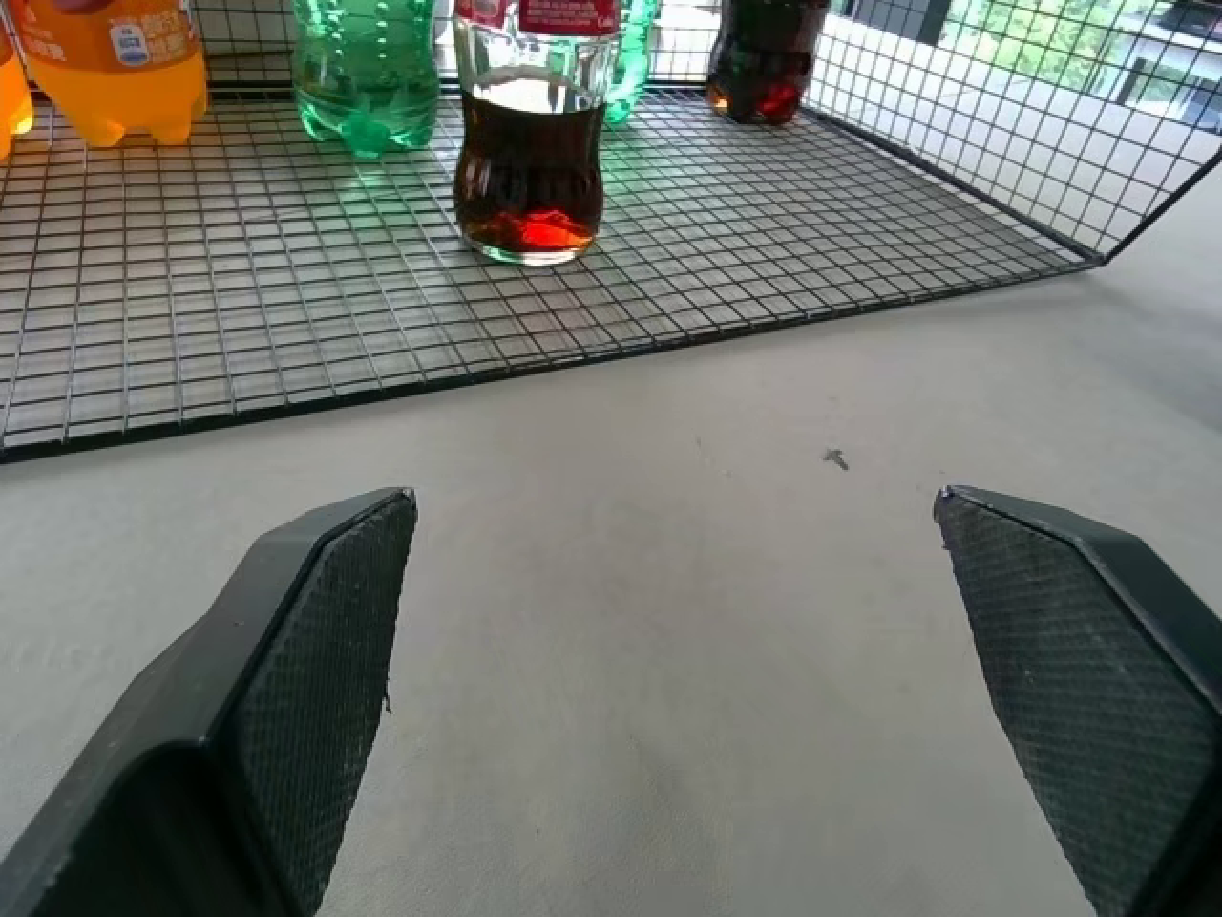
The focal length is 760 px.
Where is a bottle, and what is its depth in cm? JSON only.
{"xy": [367, 86], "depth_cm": 30.4}
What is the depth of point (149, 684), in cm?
6.0
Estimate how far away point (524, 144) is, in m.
0.248
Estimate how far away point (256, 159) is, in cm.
30.8
